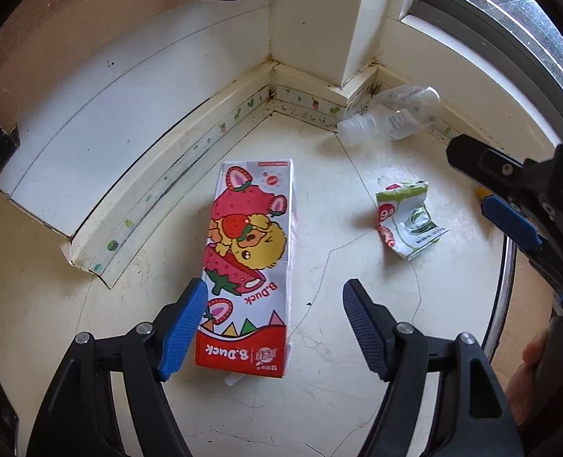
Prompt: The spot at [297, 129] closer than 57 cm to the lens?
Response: Yes.

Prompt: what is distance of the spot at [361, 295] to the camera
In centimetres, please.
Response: 9.4

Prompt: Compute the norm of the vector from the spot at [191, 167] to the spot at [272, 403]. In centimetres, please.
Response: 21.1

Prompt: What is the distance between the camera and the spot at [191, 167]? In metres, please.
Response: 0.202

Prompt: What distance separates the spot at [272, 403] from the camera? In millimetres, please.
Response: 136

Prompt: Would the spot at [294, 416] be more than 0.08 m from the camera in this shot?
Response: Yes.

